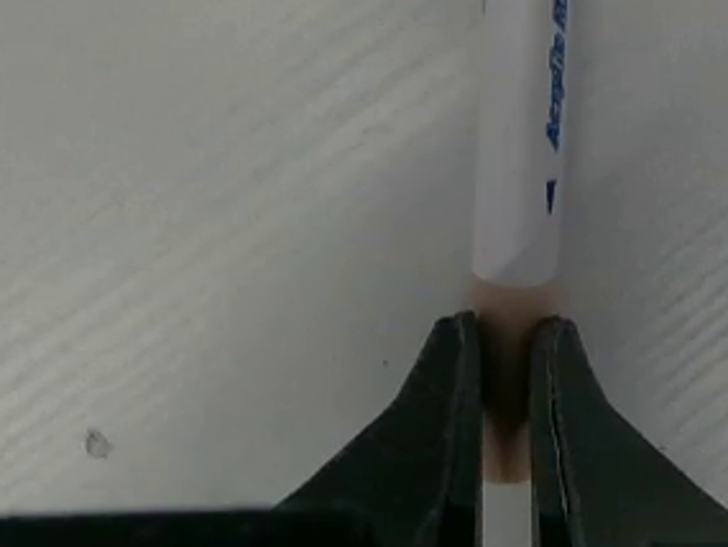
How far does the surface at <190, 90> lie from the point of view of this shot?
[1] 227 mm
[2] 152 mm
2
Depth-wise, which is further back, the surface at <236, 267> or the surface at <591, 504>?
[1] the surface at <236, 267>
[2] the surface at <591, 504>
1
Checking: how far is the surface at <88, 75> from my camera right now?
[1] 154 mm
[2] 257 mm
1
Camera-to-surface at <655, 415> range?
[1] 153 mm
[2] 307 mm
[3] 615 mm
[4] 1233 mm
1
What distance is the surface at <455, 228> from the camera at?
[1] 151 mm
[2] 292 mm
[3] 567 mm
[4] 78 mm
1
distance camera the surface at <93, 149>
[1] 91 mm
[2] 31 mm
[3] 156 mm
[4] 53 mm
3
